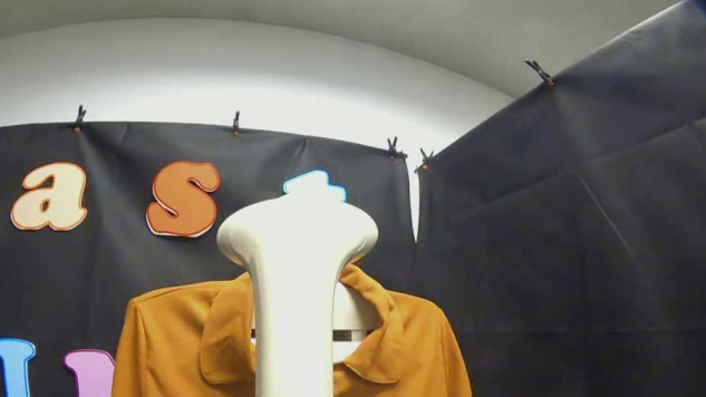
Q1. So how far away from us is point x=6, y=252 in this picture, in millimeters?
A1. 609

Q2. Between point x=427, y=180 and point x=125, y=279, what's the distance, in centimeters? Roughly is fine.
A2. 106

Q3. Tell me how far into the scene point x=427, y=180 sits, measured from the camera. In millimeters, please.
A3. 1343

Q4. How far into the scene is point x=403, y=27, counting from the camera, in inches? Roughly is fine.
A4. 70

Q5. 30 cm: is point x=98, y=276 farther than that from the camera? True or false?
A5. True

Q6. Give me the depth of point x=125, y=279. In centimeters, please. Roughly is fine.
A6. 75

